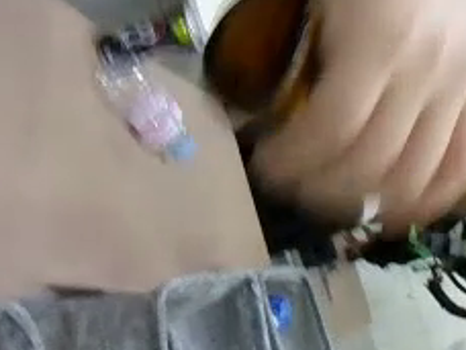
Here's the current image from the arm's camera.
- I need the width of the labelled plastic bottle at (148,109).
- 0.055 m
- Report the depth value at the labelled plastic bottle at (148,109).
- 0.799 m
